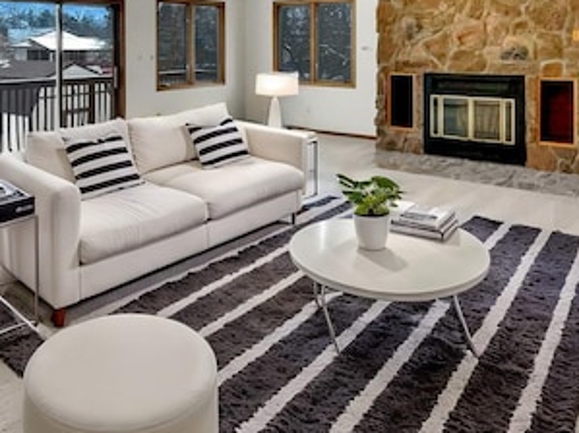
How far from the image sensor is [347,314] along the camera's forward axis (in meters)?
3.16

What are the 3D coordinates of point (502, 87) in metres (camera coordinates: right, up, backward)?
(2.35, 1.46, -6.73)

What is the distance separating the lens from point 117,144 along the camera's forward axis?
3.75 metres

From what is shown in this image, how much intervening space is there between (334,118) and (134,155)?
5.21 metres

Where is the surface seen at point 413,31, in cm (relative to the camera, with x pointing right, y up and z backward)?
(149, 226, -717)

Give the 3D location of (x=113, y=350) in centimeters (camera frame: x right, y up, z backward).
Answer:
(-57, -42, -195)

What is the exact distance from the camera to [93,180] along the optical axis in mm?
3548

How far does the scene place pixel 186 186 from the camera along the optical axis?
153 inches

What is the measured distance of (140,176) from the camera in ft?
13.0

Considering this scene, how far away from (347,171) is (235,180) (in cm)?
275

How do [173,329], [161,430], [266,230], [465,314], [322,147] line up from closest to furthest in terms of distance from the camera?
[161,430], [173,329], [465,314], [266,230], [322,147]

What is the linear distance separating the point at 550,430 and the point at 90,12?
661 cm

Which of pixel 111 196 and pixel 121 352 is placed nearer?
pixel 121 352

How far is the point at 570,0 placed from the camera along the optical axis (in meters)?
6.14

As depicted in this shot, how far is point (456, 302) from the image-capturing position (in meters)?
2.90

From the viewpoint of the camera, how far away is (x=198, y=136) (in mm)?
4382

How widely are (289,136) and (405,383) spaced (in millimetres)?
2490

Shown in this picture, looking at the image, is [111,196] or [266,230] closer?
[111,196]

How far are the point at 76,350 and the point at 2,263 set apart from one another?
5.46 ft

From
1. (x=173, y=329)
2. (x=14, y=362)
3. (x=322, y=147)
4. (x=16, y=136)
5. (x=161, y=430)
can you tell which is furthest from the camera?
(x=322, y=147)

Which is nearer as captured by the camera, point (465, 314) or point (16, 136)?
point (465, 314)

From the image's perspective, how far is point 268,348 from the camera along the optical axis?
9.15ft

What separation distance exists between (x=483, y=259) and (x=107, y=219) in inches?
74.4
